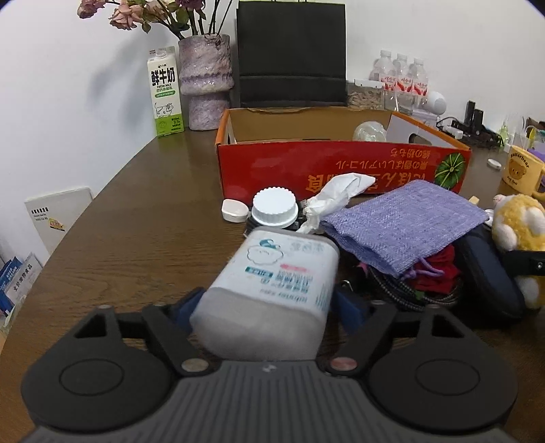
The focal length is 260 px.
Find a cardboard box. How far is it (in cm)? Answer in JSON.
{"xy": [296, 150], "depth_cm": 23.6}
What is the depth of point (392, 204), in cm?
19.9
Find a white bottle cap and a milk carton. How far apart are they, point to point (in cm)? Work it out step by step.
White bottle cap: at (275, 208), depth ≈ 21.2 cm
Milk carton: at (161, 70), depth ≈ 48.5 cm
Offset across the image ≈ 45.0 cm
Depth offset = 48.5 - 21.2 = 27.3 cm
Total distance = sqrt(offset across the image^2 + depth offset^2) = sqrt(45.0^2 + 27.3^2) = 52.6 cm
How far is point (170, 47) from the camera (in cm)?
48.1
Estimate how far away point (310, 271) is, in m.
0.131
